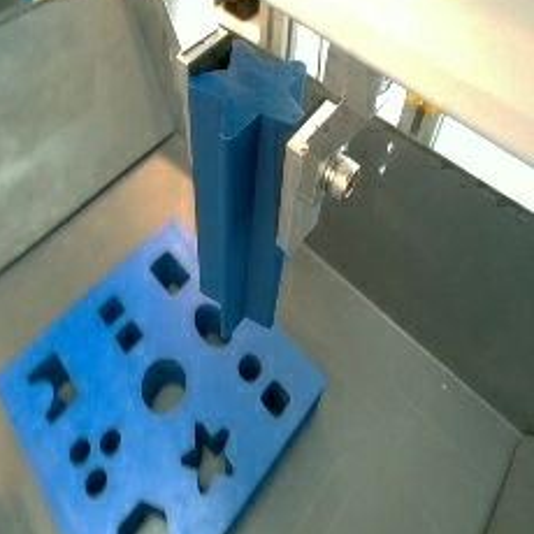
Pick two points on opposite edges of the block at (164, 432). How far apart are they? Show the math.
Real span ≈ 23.5 cm
Opposite edges: (58, 318), (240, 513)
Span in pixels = √((240 − 58)² + (513 − 318)²) = 267 px
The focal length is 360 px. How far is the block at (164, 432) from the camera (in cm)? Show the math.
Distance from the camera = focal length × real span ÷ span in pixels = 360 × 23.5 ÷ 267 = 31.7 cm
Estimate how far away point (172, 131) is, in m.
0.598
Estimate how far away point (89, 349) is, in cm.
36.3
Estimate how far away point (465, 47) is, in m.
0.067
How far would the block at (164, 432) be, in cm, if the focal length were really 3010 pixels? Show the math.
Distance from the camera = focal length × real span ÷ span in pixels = 3010 × 23.5 ÷ 267 = 264.9 cm
